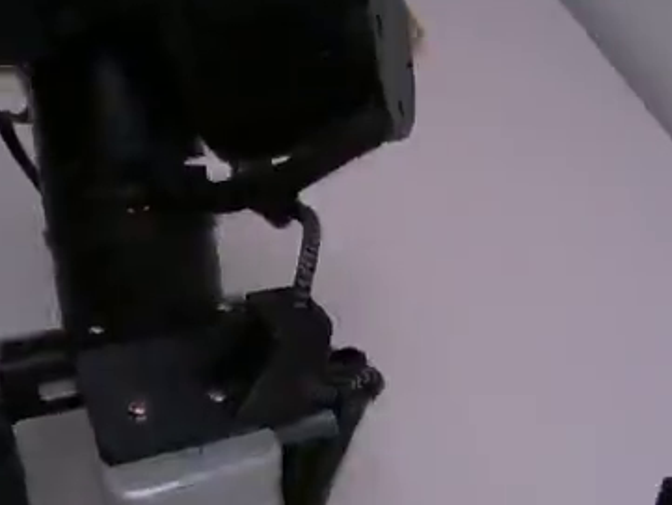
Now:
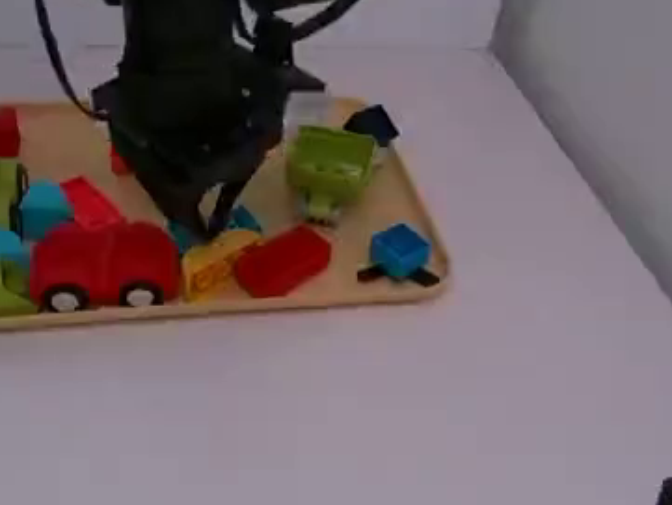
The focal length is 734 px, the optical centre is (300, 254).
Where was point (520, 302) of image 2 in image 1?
[489, 73]
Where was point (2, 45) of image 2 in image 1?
out of view
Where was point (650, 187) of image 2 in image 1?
out of view
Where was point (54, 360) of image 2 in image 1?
hidden
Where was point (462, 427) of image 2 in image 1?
[442, 165]
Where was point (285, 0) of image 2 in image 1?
moved
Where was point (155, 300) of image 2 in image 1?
hidden
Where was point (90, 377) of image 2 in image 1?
hidden
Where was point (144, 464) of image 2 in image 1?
hidden
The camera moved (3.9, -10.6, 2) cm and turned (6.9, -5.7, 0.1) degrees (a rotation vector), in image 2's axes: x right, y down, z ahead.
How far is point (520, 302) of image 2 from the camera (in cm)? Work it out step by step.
In image 1: (489, 73)
Lens distortion: small
Without the rotation = (489, 73) rotated by (-6.9, 5.7, -0.1) degrees = (564, 160)
Shift in y = 160 - 302 = -142 px
Pixels from centre = 160 - 254 = -94 px
Depth = (focal length × move down - pixels from centre × move ahead) / shift = (734 × (-10.6) - (-94) × 2) / (-142) = (-7780.4 - (-188)) / (-142) = -7592.4 / (-142) = 53.5 cm
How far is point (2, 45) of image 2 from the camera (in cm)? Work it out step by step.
In image 1: out of view, so can't triangulate
Depth ≈ 74.8 cm
